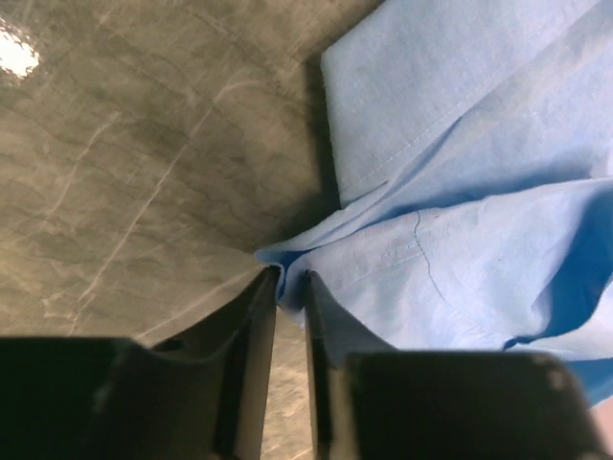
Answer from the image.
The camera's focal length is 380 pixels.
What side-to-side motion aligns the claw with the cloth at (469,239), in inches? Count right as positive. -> +3
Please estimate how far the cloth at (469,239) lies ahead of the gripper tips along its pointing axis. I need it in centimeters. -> 3
